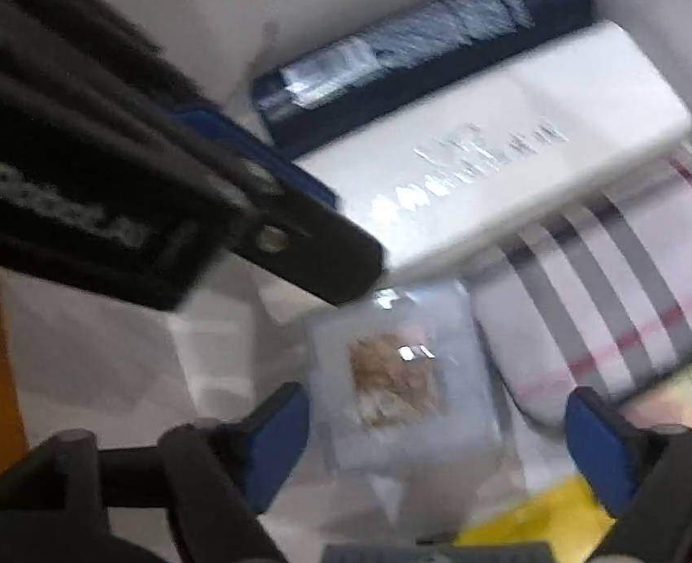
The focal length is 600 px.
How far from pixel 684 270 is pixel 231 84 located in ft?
0.52

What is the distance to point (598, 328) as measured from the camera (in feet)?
0.54

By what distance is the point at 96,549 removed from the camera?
2.40 inches

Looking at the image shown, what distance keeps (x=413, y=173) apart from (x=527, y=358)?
0.07 metres

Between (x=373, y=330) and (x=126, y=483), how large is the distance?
108mm

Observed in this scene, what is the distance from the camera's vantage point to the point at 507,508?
0.17m

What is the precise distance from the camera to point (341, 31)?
0.644 ft

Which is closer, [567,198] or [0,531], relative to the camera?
[0,531]

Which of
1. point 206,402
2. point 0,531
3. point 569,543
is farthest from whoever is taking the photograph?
point 206,402

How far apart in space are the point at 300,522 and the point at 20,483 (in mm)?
123

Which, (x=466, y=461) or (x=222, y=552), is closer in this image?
(x=222, y=552)

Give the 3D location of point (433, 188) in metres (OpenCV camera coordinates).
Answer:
(0.026, -0.028, 0.180)

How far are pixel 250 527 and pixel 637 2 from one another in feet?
0.63

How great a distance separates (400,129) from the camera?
0.19 metres

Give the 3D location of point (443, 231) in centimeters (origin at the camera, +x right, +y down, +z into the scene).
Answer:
(2.8, -1.5, 17.5)

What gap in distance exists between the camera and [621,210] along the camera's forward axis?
0.571 ft

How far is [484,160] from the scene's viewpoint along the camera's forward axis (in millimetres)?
179

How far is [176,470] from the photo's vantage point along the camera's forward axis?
0.271 ft

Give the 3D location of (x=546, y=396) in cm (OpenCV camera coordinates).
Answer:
(5.5, 3.3, 16.3)

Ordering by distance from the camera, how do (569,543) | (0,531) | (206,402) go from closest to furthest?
(0,531), (569,543), (206,402)

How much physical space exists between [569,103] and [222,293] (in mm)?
131

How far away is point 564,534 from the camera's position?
0.16 metres
